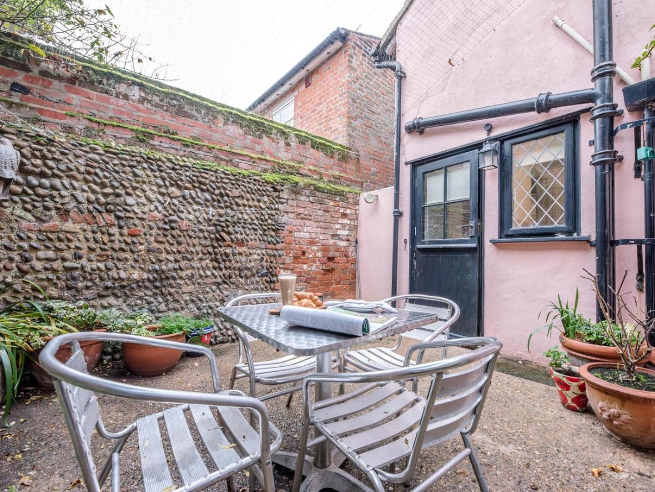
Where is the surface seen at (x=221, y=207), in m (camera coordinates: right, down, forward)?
(-1.19, -0.43, 3.63)

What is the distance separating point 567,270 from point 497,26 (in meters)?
2.64

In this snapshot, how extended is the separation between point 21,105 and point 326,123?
389 cm

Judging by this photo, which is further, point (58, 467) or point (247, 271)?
point (247, 271)

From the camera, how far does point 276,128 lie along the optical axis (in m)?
4.22

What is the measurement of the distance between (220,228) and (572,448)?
3441 mm

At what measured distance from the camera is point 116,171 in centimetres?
308

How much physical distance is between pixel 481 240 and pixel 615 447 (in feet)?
6.58

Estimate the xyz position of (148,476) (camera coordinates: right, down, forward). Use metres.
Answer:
(-0.50, 0.64, 0.90)

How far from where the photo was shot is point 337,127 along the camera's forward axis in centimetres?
529

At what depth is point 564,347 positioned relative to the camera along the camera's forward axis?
212cm

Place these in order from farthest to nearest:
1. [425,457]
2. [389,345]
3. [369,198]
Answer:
1. [369,198]
2. [389,345]
3. [425,457]

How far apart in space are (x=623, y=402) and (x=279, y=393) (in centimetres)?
180

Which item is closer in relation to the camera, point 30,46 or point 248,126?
point 30,46

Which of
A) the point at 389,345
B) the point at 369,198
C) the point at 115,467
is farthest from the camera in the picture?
the point at 369,198

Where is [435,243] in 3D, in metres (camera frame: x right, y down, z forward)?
(1.30, -0.03, 3.69)

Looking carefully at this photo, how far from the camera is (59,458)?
165cm

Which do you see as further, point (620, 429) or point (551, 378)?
point (551, 378)

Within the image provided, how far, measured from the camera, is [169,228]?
333 cm

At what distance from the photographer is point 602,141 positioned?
2.33 meters

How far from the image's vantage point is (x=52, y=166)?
9.25ft

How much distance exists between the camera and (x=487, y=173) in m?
3.25

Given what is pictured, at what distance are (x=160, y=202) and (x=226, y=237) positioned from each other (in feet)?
2.39
